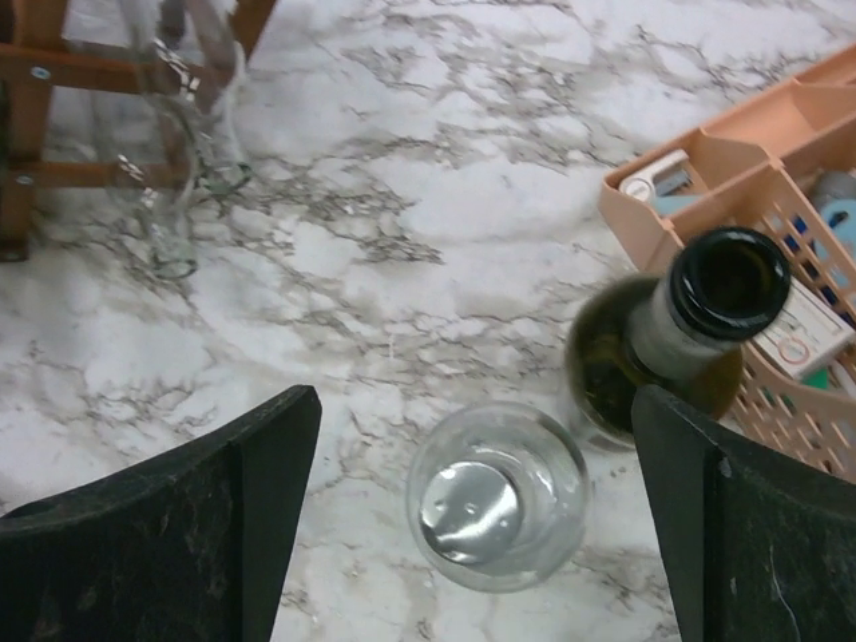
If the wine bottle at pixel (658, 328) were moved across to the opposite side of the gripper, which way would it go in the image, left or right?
Left.

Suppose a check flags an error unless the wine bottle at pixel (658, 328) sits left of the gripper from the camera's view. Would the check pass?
No.

